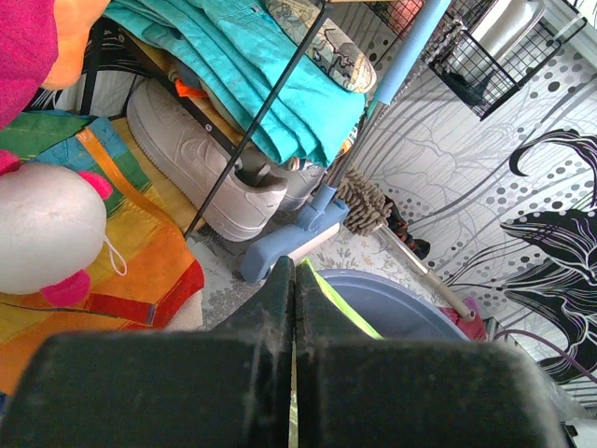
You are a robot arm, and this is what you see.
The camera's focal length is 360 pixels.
In this photo, of the spot at pixel column 279, row 330 and the spot at pixel column 48, row 316, the more distant one is the spot at pixel column 48, row 316.
The photo places the spot at pixel column 201, row 187 at a depth of 19.1 in.
Of the spot at pixel column 361, row 128 and the spot at pixel column 450, row 433, the lower depth value goes to the spot at pixel column 450, row 433.
The real-world distance between the spot at pixel column 201, row 187 and the spot at pixel column 486, row 13 is approximately 17.6 in.
